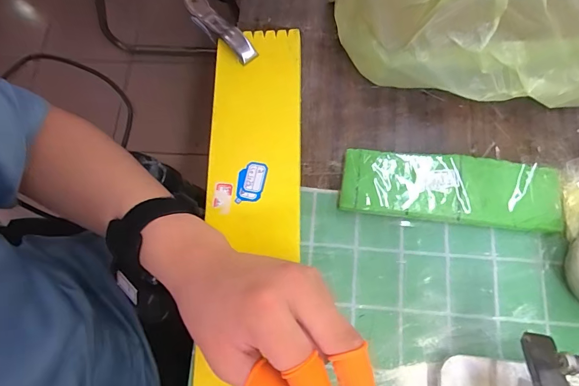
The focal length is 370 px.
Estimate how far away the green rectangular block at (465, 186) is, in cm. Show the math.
Endpoints: (341, 176), (561, 201)
Physical size ≈ 18.9 cm
Size in pixels = sqrt((561 - 341)^2 + (201 - 176)^2) = 221 px
Depth = focal length * physical size / size in pixels = 370 * 18.9 / 221 = 31.6 cm
